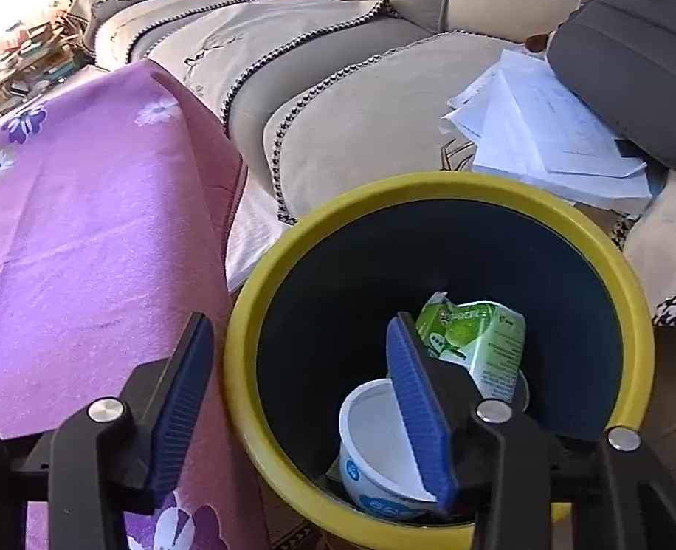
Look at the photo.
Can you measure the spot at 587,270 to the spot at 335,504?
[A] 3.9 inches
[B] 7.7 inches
B
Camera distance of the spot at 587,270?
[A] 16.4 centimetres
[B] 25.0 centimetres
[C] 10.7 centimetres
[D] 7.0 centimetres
B
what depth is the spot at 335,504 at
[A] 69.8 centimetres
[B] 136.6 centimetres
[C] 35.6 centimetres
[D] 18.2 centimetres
D
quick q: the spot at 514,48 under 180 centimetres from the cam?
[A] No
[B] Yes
B
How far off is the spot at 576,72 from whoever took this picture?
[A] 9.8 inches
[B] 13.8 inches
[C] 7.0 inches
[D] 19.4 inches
D
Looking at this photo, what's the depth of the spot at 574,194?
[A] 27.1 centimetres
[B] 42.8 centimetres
B
